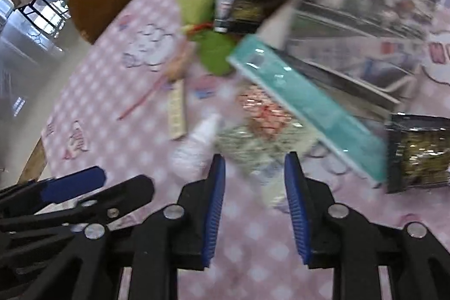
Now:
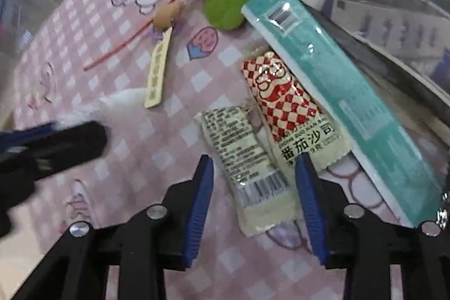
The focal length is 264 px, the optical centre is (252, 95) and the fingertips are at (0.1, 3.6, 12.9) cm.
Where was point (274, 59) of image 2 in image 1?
[257, 90]
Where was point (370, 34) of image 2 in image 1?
[316, 59]
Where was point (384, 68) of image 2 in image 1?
[329, 79]
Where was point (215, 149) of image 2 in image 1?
[229, 155]
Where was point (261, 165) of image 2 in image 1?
[264, 156]
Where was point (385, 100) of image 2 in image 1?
[336, 100]
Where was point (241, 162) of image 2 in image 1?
[249, 158]
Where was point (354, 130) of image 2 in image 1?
[318, 125]
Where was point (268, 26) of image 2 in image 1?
[248, 67]
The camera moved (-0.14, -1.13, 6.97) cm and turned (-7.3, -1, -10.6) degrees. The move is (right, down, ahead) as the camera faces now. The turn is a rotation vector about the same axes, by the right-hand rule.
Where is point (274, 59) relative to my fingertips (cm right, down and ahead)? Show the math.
Match in image 1: (257, 90)
Lens distortion: small
Without the rotation = (257, 90) rotated by (7.3, 1, 10.6) degrees = (266, 58)
Disparity in x = 266 - 274 = -8 px, too small to triangulate
Depth: about 14.7 cm
Right of the camera = (x - centre x) * depth / focal length = (274 - 252) * 14.7 / 264 = 1.2 cm
Down from the camera = (y - centre y) * depth / focal length = (59 - 95) * 14.7 / 264 = -2.0 cm
Offset = (right, down, depth) - fingertips = (1.2, -2.0, 14.7) - (0.1, 3.6, 12.9) = (1.1, -5.6, 1.8) cm
Would the fingertips close on that exact spot? no
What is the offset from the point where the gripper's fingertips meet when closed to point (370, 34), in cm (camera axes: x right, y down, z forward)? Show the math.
Match in image 1: (316, 59)
Lens distortion: too large to triangulate
Depth: about 12.5 cm
Right of the camera: about 6.1 cm
Down from the camera: about -3.2 cm
Offset = (right, down, depth) - fingertips = (6.1, -3.2, 12.5) - (0.1, 3.6, 12.9) = (6.0, -6.8, -0.4) cm
Would the fingertips close on that exact spot? no
